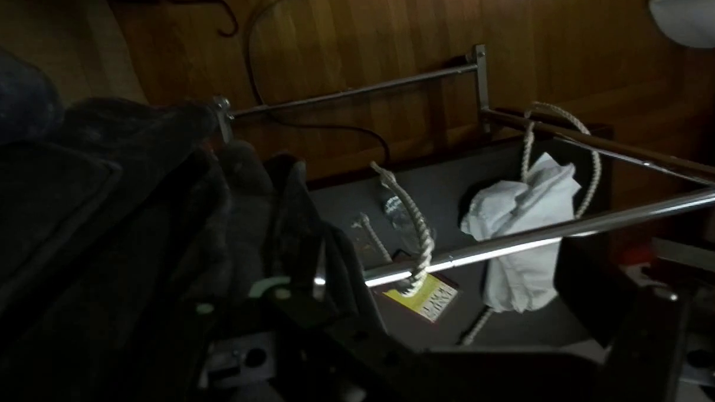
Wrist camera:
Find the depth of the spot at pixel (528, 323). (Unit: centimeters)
102.7 centimeters

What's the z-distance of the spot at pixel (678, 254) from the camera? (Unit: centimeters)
150.3 centimeters

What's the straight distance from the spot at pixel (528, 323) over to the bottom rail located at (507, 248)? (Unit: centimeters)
64.1 centimeters

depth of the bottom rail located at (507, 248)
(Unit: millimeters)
482 millimeters

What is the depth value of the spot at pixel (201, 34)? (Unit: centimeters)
112.5 centimeters

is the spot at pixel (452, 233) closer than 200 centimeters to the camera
Yes

